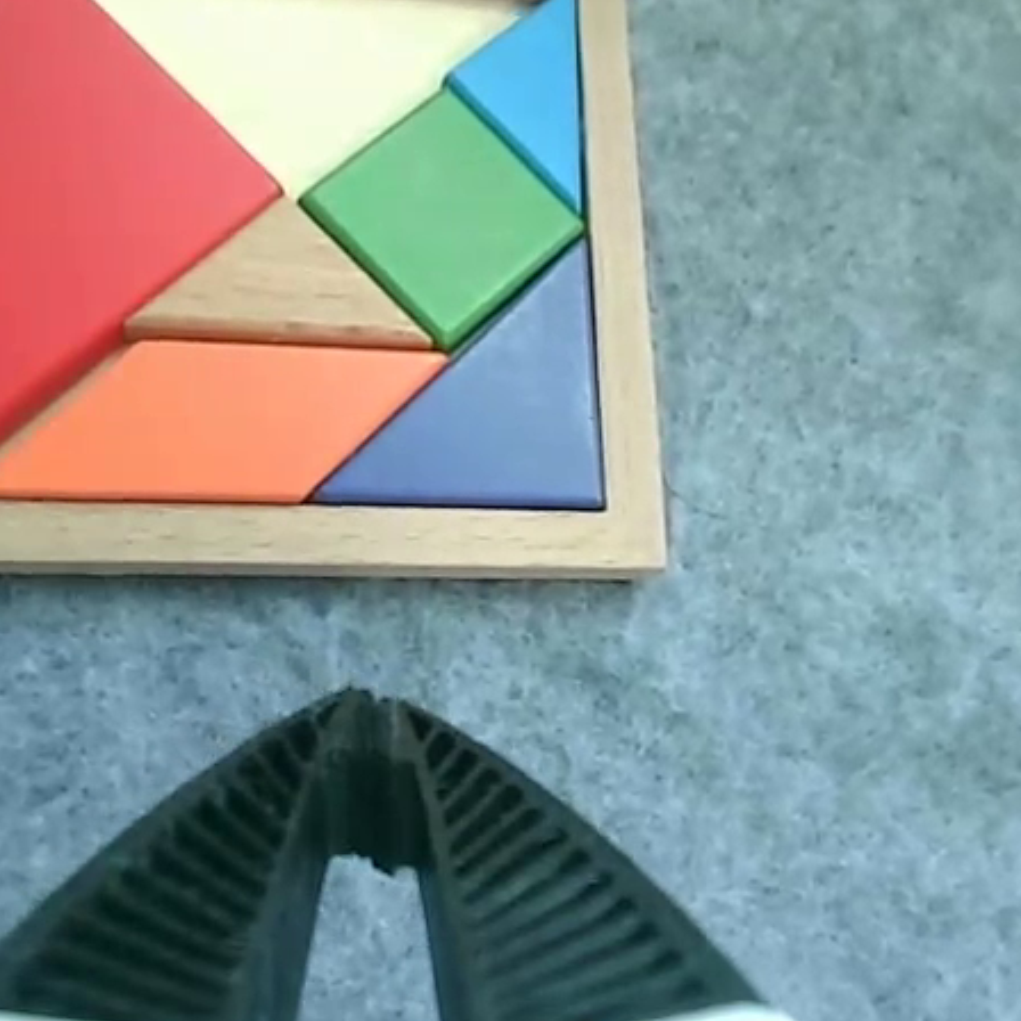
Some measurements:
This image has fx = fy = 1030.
Q1. Could you tell me the width of the green square? A rough figure will do. Spell it out.
A1. four centimetres

Q2. What distance is the red triangle @ x=85, y=183 from the camera at? A rough figure will do. Spell it out.
A2. seventeen centimetres

Q3. how far away is the dark blue triangle @ x=509, y=413 from the camera in this shot
A rough figure will do. Spell it out.
A3. seventeen centimetres

